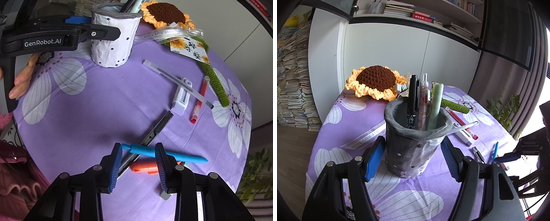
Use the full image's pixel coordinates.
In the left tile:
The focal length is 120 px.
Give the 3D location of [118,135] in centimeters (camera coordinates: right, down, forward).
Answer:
(-2.3, 3.1, 14.4)

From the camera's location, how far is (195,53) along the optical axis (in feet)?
0.756

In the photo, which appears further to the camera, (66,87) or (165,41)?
(165,41)

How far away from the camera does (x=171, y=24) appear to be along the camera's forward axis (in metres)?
0.234

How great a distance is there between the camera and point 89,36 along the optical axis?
0.096 meters

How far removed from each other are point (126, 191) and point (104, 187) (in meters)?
0.079

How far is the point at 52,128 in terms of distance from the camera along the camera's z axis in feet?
0.412

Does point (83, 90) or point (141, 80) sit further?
point (141, 80)

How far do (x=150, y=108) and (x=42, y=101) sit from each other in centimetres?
16.5

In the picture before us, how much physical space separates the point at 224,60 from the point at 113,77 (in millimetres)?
647

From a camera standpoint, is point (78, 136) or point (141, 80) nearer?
point (78, 136)

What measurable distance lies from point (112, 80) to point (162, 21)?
9.75 inches

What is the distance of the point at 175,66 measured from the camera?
0.227 m

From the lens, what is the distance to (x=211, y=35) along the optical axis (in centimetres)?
42.7

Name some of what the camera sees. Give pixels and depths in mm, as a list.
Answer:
- blue pen (184,158): 142 mm
- white correction tape (181,99): 175 mm
- black box cutter (155,129): 150 mm

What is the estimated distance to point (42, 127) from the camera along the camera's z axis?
0.121 metres

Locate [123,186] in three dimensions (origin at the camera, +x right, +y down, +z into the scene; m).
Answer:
(-0.017, 0.093, 0.119)

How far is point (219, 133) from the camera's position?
0.189 meters
